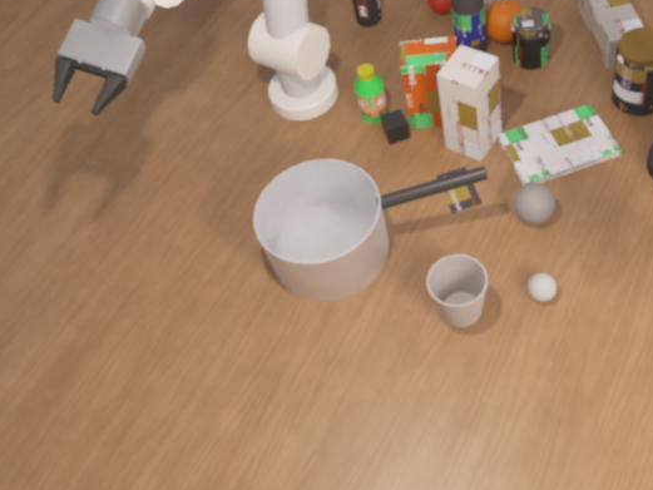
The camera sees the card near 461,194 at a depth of 1.39 m.
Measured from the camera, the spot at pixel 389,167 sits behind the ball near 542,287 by 0.24 m.
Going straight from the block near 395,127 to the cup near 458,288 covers 0.34 m.
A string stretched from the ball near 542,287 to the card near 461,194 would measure 0.24 m.
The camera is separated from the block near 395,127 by 1.46 m.
